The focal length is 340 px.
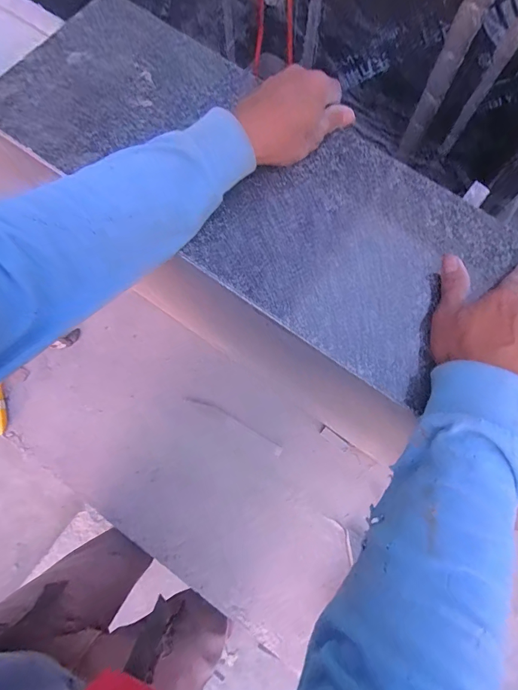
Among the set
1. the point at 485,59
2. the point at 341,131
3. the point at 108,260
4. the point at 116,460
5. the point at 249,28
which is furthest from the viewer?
the point at 249,28

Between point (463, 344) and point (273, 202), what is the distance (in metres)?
0.220

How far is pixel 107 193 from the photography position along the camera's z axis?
0.909ft

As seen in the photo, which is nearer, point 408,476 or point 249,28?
point 408,476

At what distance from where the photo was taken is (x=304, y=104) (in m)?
0.322

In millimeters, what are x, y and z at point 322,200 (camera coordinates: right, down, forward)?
(66, -145, 345)

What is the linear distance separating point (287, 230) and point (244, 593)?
67.5cm

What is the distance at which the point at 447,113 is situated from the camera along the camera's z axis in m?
1.411

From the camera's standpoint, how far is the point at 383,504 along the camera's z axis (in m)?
0.272

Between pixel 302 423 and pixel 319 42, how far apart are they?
170.9 centimetres

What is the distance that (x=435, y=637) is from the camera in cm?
17.9

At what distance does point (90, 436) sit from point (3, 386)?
21.9 centimetres

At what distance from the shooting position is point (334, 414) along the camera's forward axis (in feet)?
2.313

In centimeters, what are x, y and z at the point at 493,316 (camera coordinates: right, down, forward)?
(19.0, -2.2, 26.2)

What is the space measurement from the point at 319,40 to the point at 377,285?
1762 millimetres

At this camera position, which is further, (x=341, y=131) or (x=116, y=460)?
(x=116, y=460)

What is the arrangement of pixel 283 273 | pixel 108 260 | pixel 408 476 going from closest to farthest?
pixel 408 476
pixel 108 260
pixel 283 273

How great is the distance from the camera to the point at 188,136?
29.8cm

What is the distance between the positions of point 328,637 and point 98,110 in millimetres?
526

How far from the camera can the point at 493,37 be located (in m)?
1.136

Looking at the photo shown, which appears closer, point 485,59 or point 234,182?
point 234,182

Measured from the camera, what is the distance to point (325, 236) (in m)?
0.333

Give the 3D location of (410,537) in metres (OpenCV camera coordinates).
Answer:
(0.103, 0.130, 0.218)
